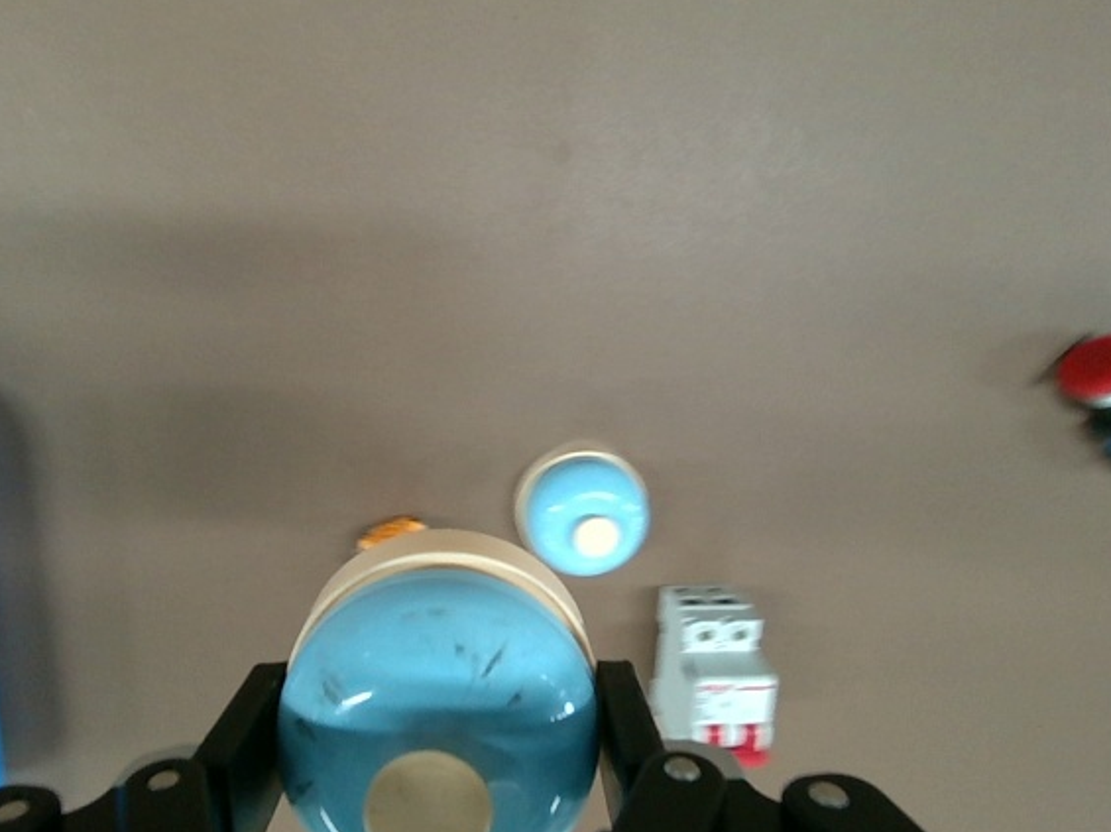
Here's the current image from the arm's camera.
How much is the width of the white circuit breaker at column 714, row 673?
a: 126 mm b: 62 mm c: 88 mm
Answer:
b
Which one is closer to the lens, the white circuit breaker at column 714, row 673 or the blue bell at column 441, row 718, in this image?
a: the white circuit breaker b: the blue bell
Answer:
b
